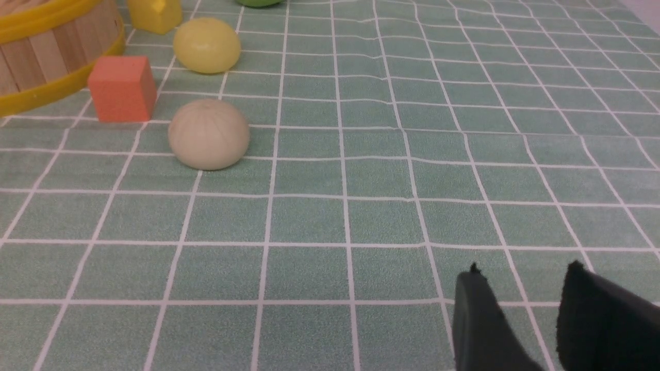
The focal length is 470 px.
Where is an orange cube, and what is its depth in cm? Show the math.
Location: (120, 81)
Edge pixels: (89, 88), (156, 88)
Apparent span = 156 − 89 = 67 px
Real span ≈ 4.7 cm
Depth = focal length × real span ÷ apparent span = 470 × 4.7 ÷ 67 = 33.0 cm
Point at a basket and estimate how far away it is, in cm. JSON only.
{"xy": [58, 32], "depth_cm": 34.4}
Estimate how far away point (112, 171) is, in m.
0.312
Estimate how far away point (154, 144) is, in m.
0.336
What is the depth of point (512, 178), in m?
0.328
